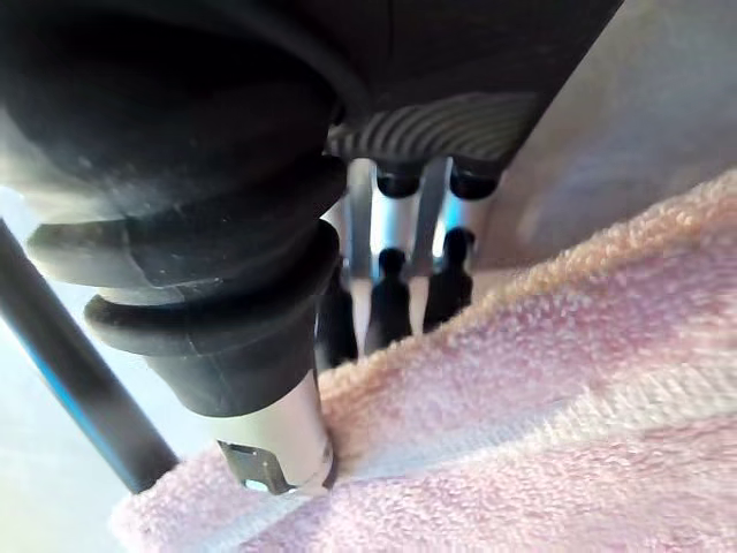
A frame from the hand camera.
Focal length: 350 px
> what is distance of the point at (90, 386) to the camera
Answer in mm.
138 mm.
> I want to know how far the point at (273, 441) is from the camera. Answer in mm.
81 mm.
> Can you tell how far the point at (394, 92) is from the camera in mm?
61 mm.
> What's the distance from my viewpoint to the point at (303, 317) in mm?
63 mm.
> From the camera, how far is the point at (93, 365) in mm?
139 mm.
